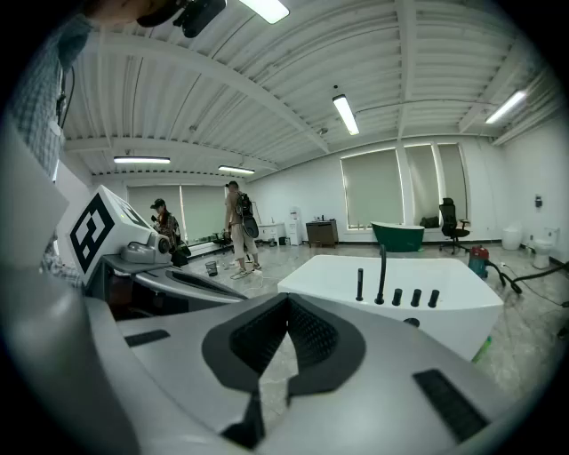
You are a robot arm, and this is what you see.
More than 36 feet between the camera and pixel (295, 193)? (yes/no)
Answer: No.
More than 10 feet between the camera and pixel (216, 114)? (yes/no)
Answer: No.
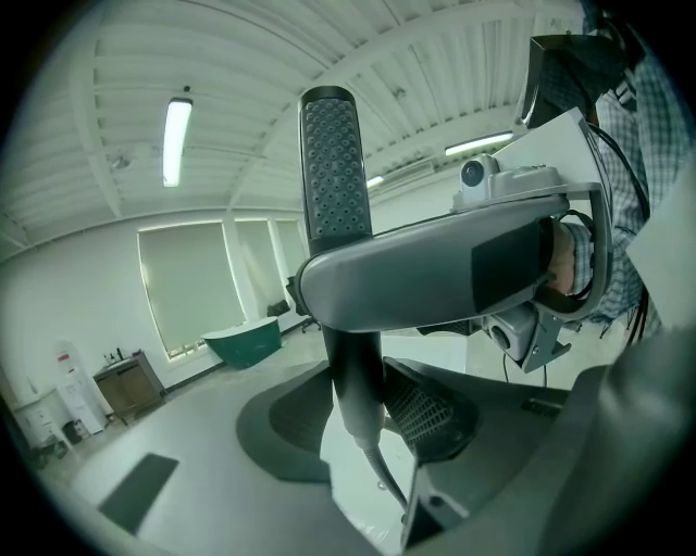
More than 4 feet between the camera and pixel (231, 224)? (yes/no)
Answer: Yes.
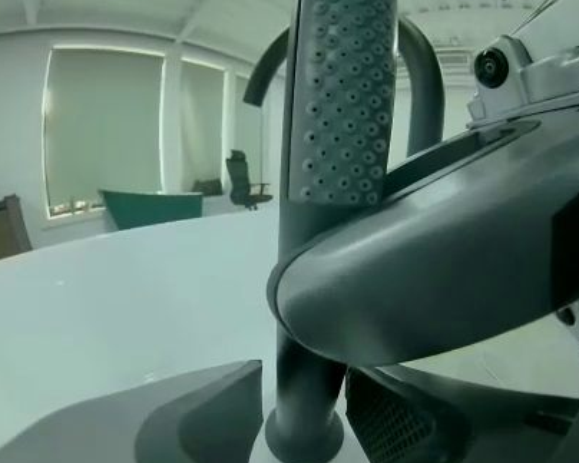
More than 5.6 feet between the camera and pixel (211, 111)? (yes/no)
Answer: Yes.
